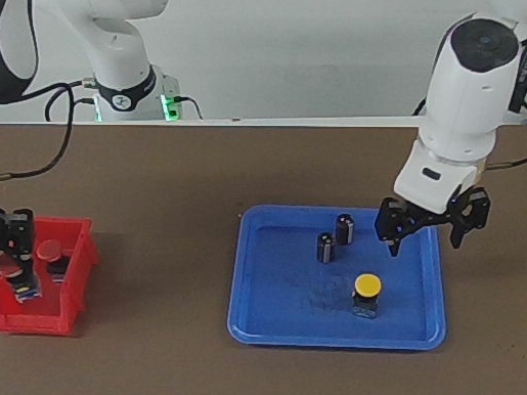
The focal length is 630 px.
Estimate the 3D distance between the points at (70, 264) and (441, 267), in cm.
58.8
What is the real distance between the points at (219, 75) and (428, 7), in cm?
64.6
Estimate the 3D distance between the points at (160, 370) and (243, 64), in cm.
119.4
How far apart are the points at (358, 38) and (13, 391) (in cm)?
134.3
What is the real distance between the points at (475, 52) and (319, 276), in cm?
50.6
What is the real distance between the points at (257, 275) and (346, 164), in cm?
29.5
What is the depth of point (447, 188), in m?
0.70
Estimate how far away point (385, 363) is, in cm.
95.2
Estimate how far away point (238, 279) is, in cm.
100.8
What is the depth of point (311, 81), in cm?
194.6
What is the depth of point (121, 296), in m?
1.01
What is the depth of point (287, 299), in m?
1.01
